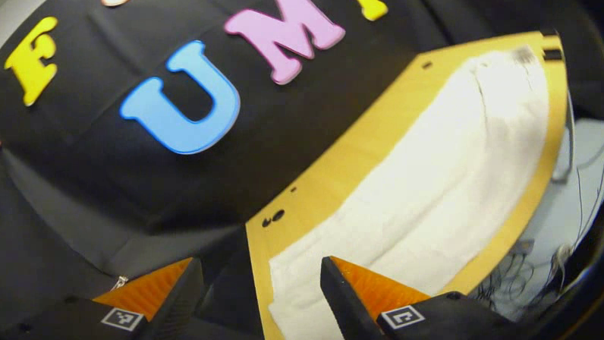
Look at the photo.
Estimate the camera's range to the counter at (330, 177). I need it in cm. Roughly is fine.
About 80 cm.
does the surface at (429, 241) sit closer to the lens than the white trousers at (420, 193) does
Reply YES or NO.
YES.
Is the surface at (403, 247) nearer the camera than the surface at (221, 98), or is it the reverse?
The surface at (403, 247).
What's the z-distance of the surface at (295, 134) from the camera? I need it in cm. Roughly is fine.
About 80 cm.
How far does the surface at (101, 289) sit from the white trousers at (420, 193)? I need it in cm. Roughly is fine.
About 85 cm.
How distant is the counter at (330, 177) from the surface at (429, 241)? I need it in cm. Roughly is fine.
About 48 cm.
What is the distance between the camera and the surface at (101, 289)? I need it in cm. Roughly is fine.
About 43 cm.
what depth is the surface at (92, 199) at
I need it in cm. Roughly is fine.
About 54 cm.
